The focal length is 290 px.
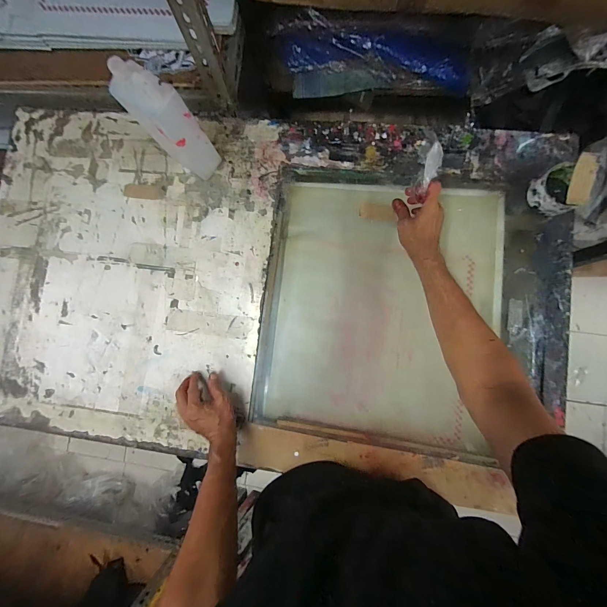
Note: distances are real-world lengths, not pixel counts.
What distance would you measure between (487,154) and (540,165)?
97 mm

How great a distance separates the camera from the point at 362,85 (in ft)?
2.493

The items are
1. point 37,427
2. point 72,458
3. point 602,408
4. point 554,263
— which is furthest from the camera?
point 72,458

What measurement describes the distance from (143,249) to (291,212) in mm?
327

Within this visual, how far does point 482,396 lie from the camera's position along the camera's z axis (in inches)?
14.89

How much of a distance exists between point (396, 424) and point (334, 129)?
1.932 ft

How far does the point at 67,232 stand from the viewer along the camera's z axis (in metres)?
0.636

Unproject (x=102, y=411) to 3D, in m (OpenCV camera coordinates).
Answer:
(-0.417, 0.223, 0.594)

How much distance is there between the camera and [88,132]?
25.08 inches

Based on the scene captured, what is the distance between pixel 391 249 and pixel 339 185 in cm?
16.9

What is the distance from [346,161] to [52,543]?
1.425 meters

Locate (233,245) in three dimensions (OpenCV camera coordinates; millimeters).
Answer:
(-146, -122, 598)

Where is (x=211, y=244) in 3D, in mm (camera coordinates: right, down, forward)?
(-194, -123, 602)

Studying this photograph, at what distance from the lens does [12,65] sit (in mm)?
615

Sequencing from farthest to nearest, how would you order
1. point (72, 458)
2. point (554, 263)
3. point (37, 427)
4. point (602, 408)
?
1. point (72, 458)
2. point (602, 408)
3. point (37, 427)
4. point (554, 263)

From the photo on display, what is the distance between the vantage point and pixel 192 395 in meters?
0.532

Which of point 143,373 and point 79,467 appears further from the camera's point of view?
point 79,467

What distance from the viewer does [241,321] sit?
586 mm

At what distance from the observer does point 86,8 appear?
1.918 feet

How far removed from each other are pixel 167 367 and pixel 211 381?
0.114m

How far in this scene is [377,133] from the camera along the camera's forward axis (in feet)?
1.910

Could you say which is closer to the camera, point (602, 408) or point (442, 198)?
point (442, 198)

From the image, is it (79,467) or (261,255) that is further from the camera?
(79,467)
